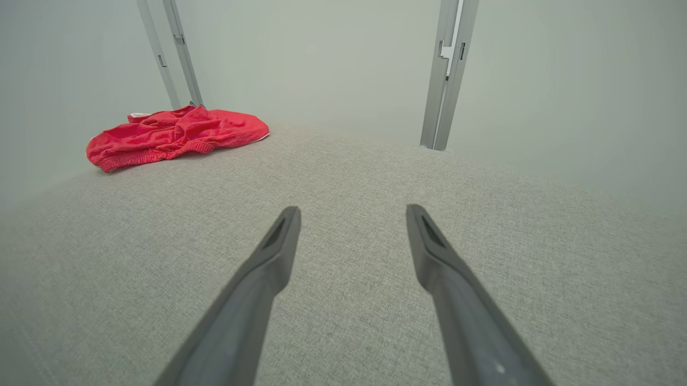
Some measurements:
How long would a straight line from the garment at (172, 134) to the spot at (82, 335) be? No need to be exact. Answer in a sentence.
My estimate is 13 inches.
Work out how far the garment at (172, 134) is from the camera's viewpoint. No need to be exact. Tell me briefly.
Around 17 inches.
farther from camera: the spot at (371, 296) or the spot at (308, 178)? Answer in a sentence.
The more distant is the spot at (308, 178).
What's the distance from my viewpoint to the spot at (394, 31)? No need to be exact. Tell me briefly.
Estimated at 26 inches.
